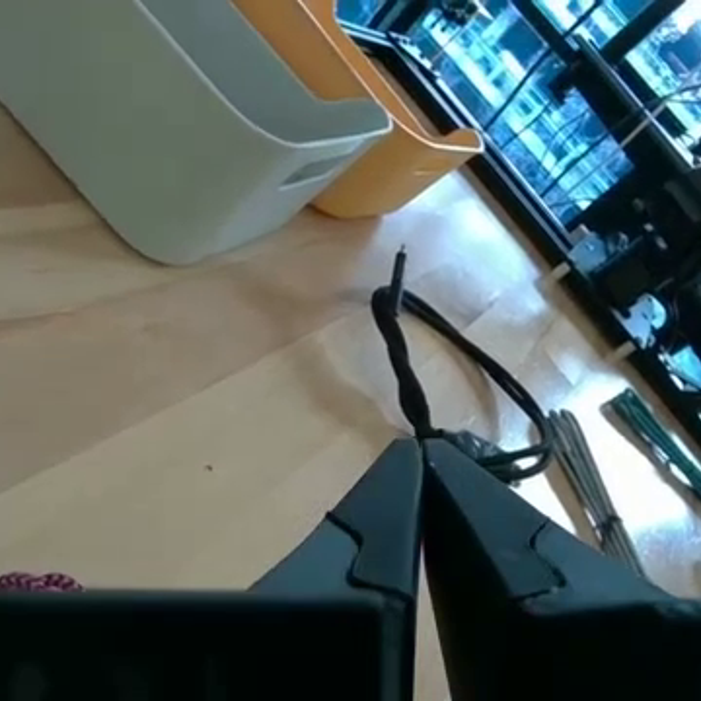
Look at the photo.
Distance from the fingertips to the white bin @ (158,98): 18 cm.
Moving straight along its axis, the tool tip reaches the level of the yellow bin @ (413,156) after 28 cm.
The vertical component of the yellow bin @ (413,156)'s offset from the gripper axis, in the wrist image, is 4 cm up.
